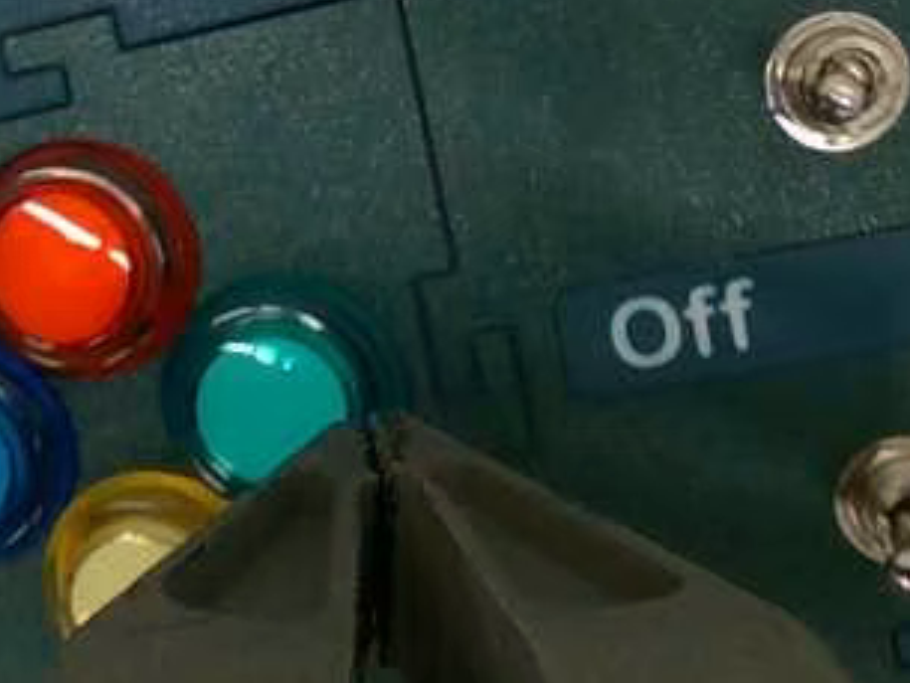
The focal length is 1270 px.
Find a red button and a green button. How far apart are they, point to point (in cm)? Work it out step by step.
Red button: pixel (79, 240), depth ≈ 16.4 cm
Green button: pixel (281, 380), depth ≈ 16.2 cm
Difference across the image ≈ 3.2 cm
Depth difference = 16.4 − 16.2 = 0.2 cm
Total distance = √(difference across the image² + depth difference²) = √(3.2² + 0.2²) = 3.2 cm
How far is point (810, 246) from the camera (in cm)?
15.7
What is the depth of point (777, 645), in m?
0.080
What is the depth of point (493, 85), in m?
0.161
